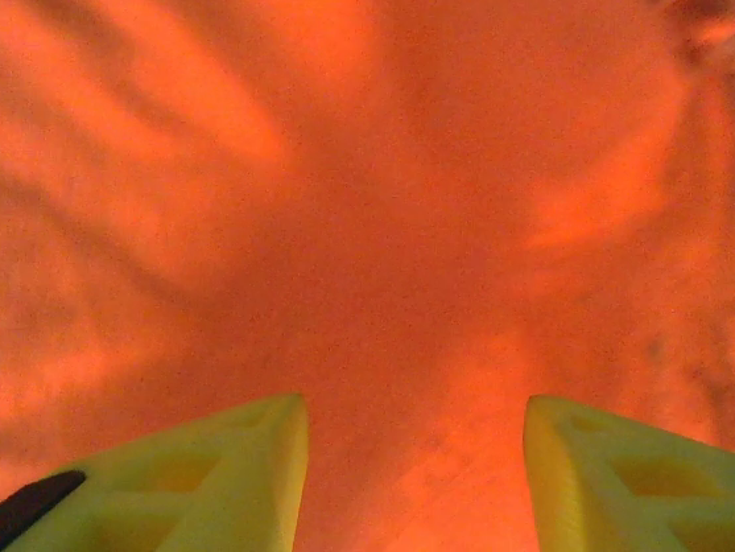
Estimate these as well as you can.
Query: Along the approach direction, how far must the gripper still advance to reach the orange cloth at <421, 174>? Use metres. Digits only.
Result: 0.162
